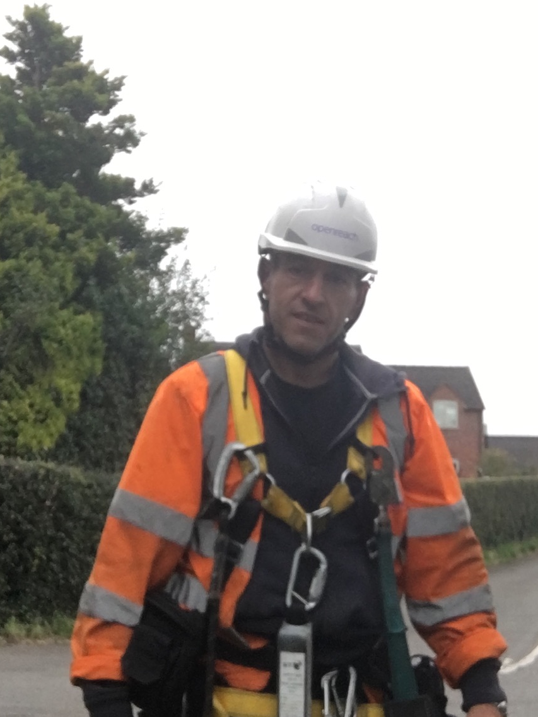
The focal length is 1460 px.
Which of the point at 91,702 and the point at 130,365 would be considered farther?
the point at 130,365

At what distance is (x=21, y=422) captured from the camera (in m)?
24.8

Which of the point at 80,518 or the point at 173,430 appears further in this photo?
the point at 80,518

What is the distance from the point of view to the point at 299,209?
10.8ft

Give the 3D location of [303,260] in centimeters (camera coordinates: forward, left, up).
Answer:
(330, -8, 22)

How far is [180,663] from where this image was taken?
9.79ft

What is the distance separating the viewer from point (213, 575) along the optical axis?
2958mm

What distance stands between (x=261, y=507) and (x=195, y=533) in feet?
0.54

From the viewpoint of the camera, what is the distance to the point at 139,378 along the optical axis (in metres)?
28.7

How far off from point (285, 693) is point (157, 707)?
0.32 metres

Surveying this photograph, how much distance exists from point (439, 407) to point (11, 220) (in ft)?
169

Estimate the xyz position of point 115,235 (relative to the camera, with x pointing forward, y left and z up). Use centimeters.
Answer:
(2916, 308, 246)

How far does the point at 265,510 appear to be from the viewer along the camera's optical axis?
3017mm

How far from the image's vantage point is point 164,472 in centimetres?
305

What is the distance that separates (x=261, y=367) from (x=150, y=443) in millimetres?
329

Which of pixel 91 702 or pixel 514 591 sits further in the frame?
pixel 514 591

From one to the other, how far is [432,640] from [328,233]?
3.09 feet

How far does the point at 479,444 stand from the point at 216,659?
7636cm

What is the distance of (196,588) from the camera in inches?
120

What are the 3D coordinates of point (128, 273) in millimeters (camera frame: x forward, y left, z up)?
(28820, 2768, 1672)

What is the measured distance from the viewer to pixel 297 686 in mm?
2898

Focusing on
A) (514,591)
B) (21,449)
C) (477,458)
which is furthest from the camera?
(477,458)

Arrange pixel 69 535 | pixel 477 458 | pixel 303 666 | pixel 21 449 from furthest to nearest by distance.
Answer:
pixel 477 458
pixel 21 449
pixel 69 535
pixel 303 666
